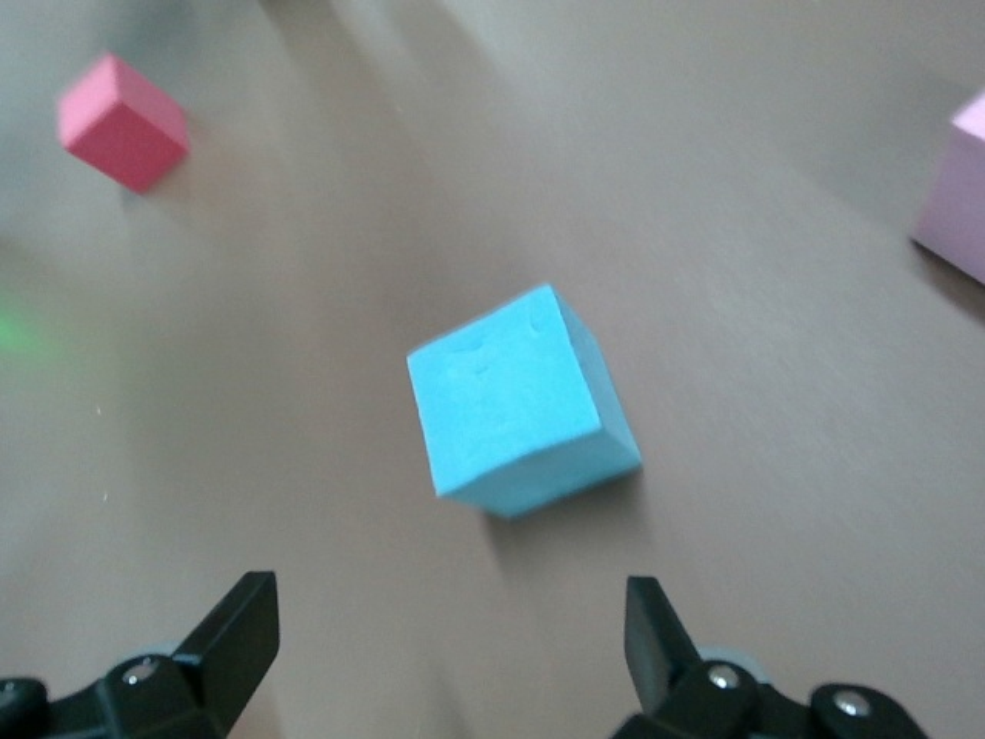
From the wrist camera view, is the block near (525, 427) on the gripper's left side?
No.
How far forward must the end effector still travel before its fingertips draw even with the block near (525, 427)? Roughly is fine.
Estimated 4 cm.
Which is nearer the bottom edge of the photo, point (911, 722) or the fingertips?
Point (911, 722) is nearer the bottom of the photo than the fingertips.
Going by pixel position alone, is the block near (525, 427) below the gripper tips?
No.
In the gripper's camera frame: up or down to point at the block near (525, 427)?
Move the hand up.
